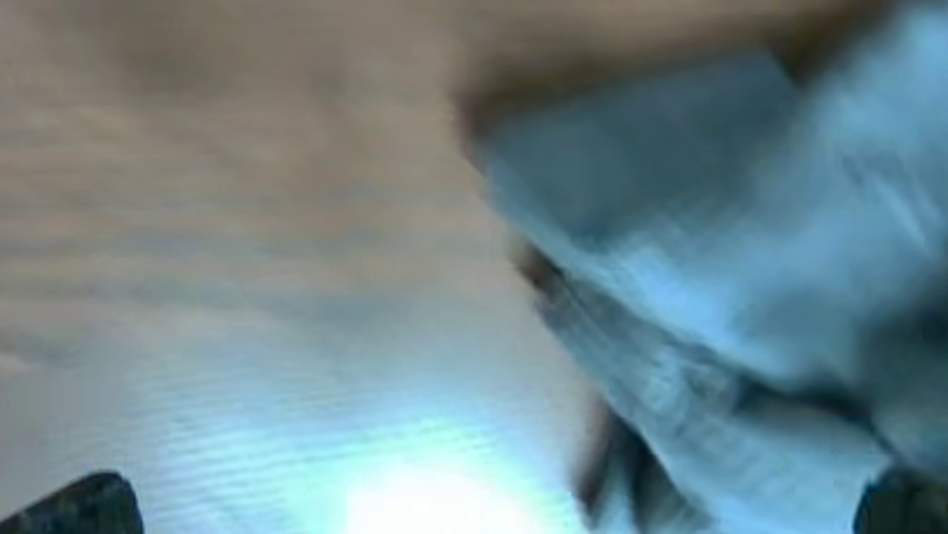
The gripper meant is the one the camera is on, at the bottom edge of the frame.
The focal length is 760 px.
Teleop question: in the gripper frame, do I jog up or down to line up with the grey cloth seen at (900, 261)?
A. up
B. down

B

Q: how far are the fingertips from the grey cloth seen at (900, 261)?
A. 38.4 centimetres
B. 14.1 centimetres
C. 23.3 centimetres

C

